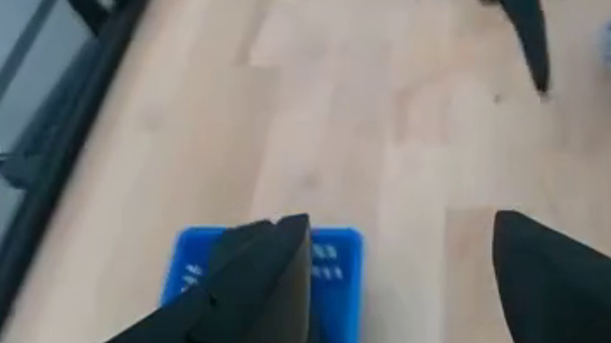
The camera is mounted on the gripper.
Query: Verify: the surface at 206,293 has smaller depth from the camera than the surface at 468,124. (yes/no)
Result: yes
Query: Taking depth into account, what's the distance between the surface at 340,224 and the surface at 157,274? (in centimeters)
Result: approx. 13.0 centimetres
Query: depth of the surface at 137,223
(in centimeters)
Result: approx. 42.3 centimetres
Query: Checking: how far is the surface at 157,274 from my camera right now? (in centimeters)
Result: approx. 39.7 centimetres
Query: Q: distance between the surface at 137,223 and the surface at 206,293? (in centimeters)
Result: approx. 36.6 centimetres
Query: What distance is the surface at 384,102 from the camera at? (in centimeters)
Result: approx. 42.4 centimetres
